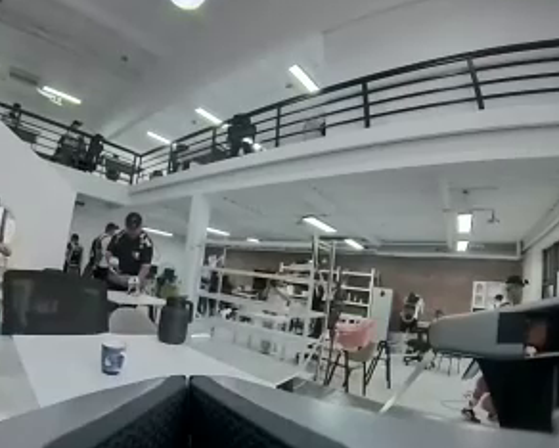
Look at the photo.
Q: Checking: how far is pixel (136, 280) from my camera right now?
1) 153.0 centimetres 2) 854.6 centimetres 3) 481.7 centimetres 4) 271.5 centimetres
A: 4) 271.5 centimetres
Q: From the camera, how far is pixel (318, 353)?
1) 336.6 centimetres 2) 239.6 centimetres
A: 1) 336.6 centimetres
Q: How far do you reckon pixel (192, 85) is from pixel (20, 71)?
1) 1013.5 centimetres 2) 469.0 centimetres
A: 2) 469.0 centimetres
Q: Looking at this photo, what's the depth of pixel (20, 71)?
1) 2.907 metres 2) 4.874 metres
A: 2) 4.874 metres
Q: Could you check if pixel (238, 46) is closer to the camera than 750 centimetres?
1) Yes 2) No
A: 1) Yes
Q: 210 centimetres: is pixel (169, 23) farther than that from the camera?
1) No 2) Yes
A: 2) Yes
